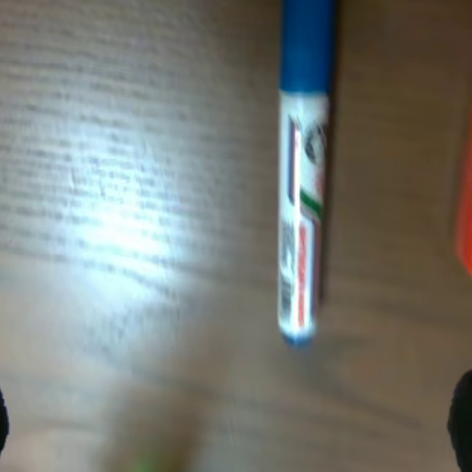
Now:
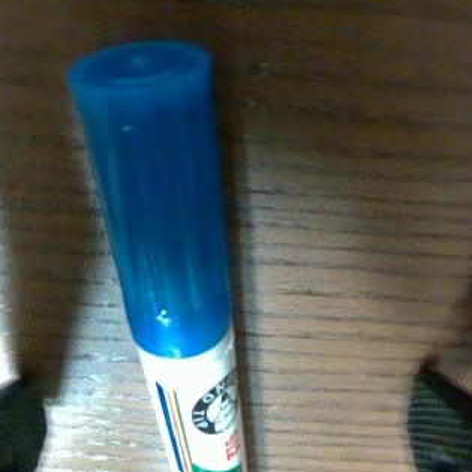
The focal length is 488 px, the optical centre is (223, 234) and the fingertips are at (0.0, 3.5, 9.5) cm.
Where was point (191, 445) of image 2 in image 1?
[300, 168]
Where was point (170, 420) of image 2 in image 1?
[292, 148]
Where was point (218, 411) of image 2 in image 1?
[318, 148]
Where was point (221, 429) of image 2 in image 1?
[317, 163]
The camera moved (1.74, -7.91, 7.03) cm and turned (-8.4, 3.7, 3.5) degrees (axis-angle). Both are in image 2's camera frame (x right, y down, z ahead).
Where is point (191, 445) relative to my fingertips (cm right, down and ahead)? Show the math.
Match in image 1: (300, 168)
Lens distortion: small
Without the rotation = (300, 168) rotated by (8.4, -3.7, -3.5) degrees = (263, 90)
Shift in y = 90 − 445 = -355 px
Pixels from centre = 90 − 234 = -144 px
Depth = (focal length × move down − pixels from centre × move ahead) / shift = (488 × (-7.91) − (-144) × 7.03) / (-355) = (-3860.08 − (-1012.32)) / (-355) = -2847.76 / (-355) = 8.0 cm
Right of the camera = (x − centre x) × depth / focal length = (191 − 223) × 8.0 / 488 = -0.5 cm
Down from the camera = (y − centre y) × depth / focal length = (445 − 234) × 8.0 / 488 = 3.5 cm
From the fingertips = (right, down, depth) − fingertips = (-0.5, 3.5, 8.0) − (0.0, 3.5, 9.5) = (-0.5, 0.0, -1.5) cm
Would the fingertips close on that exact spot? yes
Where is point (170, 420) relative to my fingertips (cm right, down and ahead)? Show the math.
Match in image 1: (292, 148)
Lens distortion: small
Without the rotation = (292, 148) rotated by (8.4, -3.7, -3.5) degrees = (254, 69)
Shift in y = 69 − 420 = -351 px
Pixels from centre = 69 − 234 = -165 px
Depth = (focal length × move down − pixels from centre × move ahead) / shift = (488 × (-7.91) − (-165) × 7.03) / (-351) = (-3860.08 − (-1159.95)) / (-351) = -2700.13 / (-351) = 7.7 cm
Right of the camera = (x − centre x) × depth / focal length = (170 − 223) × 7.7 / 488 = -0.8 cm
Down from the camera = (y − centre y) × depth / focal length = (420 − 234) × 7.7 / 488 = 2.9 cm
From the fingertips = (right, down, depth) − fingertips = (-0.8, 2.9, 7.7) − (0.0, 3.5, 9.5) = (-0.8, -0.6, -1.8) cm
Would the fingertips close on that exact spot? maybe
